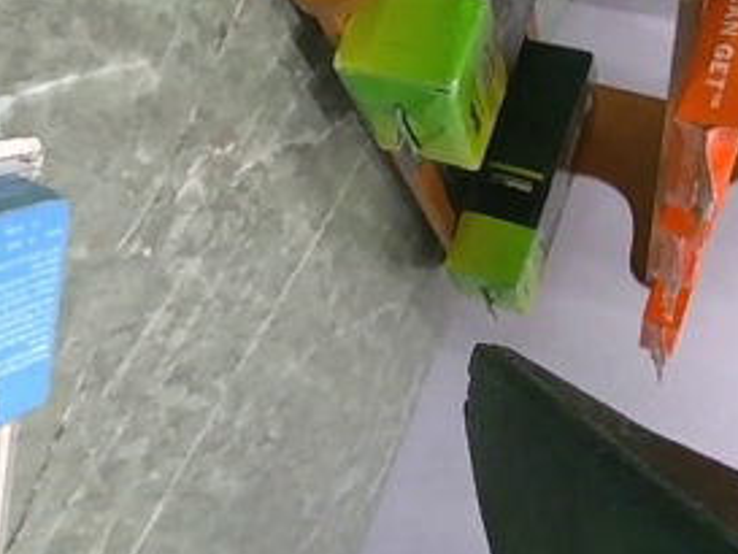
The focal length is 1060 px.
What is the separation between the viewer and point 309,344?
0.633 metres

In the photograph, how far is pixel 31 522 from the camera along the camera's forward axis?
0.389 metres

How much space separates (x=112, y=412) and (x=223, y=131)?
0.408 ft

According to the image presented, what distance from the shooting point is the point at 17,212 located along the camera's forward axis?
0.931 ft

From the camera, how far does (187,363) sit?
1.564 ft

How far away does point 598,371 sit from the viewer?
39.26 inches

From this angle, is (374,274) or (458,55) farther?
(374,274)

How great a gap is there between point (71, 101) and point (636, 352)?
0.751m

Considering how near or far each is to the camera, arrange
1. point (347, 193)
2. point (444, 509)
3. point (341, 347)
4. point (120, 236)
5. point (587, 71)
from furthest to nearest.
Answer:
1. point (444, 509)
2. point (587, 71)
3. point (341, 347)
4. point (347, 193)
5. point (120, 236)

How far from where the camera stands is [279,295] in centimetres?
55.8

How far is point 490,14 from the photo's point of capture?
0.468 m

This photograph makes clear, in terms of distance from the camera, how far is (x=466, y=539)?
98.4cm

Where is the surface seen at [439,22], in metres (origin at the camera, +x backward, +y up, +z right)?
(-0.446, 0.106, 0.029)

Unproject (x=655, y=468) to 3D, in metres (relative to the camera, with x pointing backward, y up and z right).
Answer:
(-0.102, -0.017, 0.026)

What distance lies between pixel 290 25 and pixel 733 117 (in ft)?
0.608

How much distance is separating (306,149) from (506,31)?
111 mm

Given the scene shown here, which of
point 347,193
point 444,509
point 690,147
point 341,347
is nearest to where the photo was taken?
point 690,147

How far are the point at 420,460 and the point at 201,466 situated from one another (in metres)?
0.495

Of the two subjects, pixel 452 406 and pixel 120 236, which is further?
pixel 452 406

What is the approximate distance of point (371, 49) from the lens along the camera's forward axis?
0.449 m

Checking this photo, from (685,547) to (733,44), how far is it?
348 millimetres

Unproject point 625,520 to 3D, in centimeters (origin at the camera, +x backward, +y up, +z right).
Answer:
(-9.9, -2.1, 2.2)
